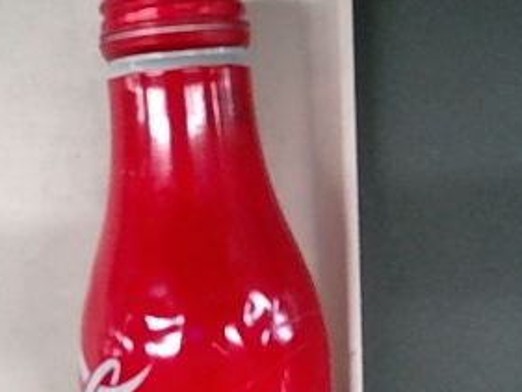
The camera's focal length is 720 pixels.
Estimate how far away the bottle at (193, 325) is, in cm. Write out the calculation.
Real size ≈ 4.4 cm
Endpoints: (82, 330), (321, 321)
Size in the image = √((321 - 82)² + (330 - 321)²) = 239 px
Distance = focal length × real size / size in the image = 720 × 4.4 / 239 = 13.3 cm
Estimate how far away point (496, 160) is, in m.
0.17
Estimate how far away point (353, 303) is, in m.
0.17
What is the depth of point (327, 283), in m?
0.18
